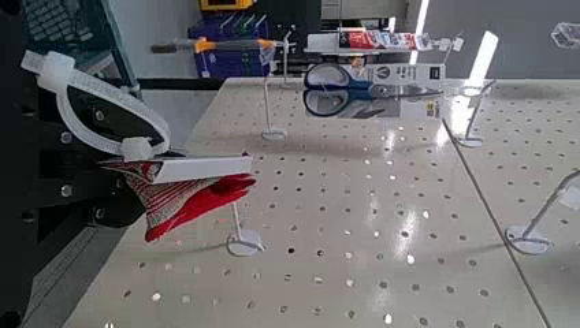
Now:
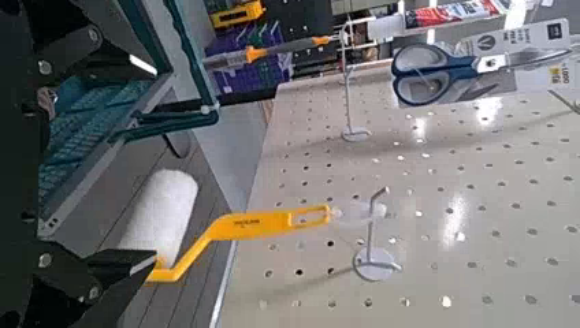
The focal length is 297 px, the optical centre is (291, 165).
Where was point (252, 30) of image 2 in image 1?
[238, 20]
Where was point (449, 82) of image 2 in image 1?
[348, 101]
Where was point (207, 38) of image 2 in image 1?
[192, 19]
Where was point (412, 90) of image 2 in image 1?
[319, 102]
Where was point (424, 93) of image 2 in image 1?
[329, 106]
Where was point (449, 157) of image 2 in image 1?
[341, 165]
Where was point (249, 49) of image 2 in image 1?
[200, 41]
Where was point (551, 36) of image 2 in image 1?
[432, 76]
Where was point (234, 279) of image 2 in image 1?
[124, 242]
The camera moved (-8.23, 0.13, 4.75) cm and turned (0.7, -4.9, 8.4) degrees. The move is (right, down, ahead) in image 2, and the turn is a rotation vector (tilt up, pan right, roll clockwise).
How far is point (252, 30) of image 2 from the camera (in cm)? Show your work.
Match in image 1: (238, 20)
Lens distortion: small
Corrected for the turn = (238, 20) rotated by (-0.7, 4.9, -8.4) degrees = (244, 34)
Shift in x = 244 - 252 = -8 px, too small to triangulate
Depth by eye ≈ 265.7 cm
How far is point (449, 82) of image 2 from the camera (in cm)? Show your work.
Match in image 1: (348, 101)
Lens distortion: small
Corrected for the turn = (348, 101) rotated by (-0.7, 4.9, -8.4) degrees = (365, 94)
Shift in x = 365 - 449 = -84 px
Pixels from centre = 365 - 291 = 74 px
Depth = (focal length × move right - pixels from centre × move ahead) / shift = (297 × (-8.23) - 74 × 4.75) / (-84) = (-2444.31 - 351.5) / (-84) = -2795.81 / (-84) = 33.3 cm
